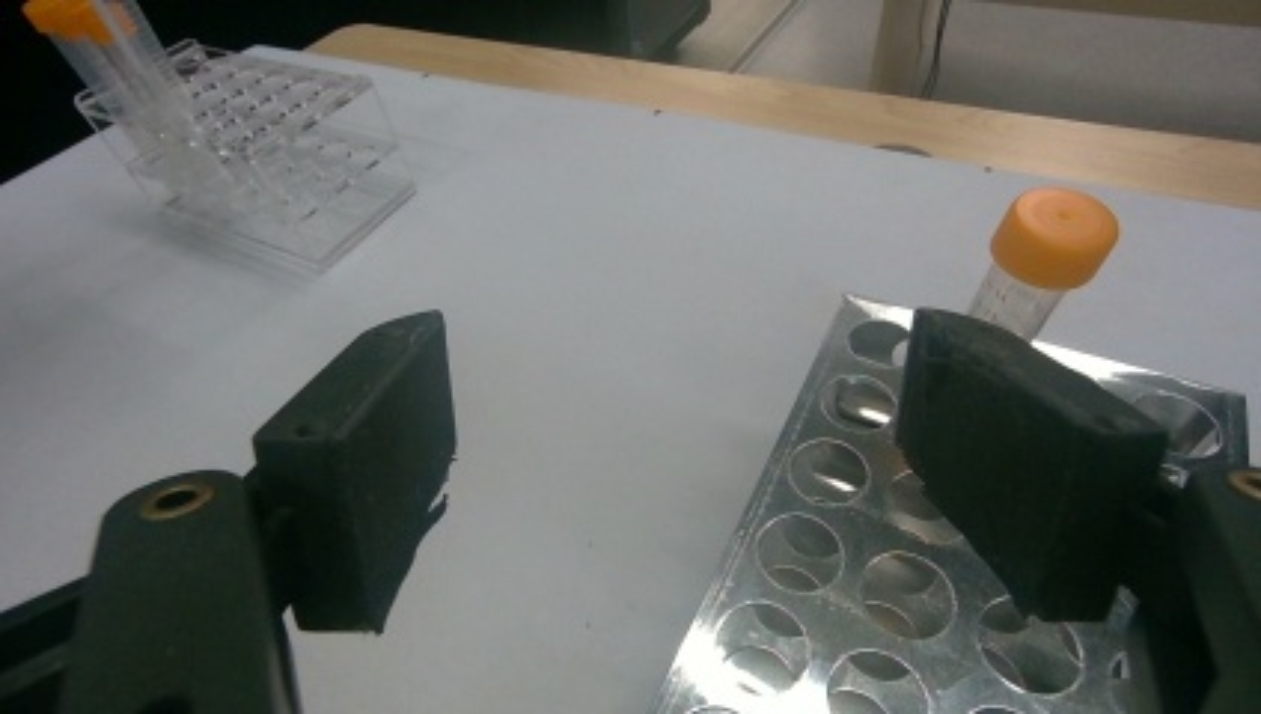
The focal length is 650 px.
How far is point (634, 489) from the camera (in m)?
0.245
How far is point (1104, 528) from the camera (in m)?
0.071
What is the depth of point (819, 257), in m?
0.317
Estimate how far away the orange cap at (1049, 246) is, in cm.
13.8
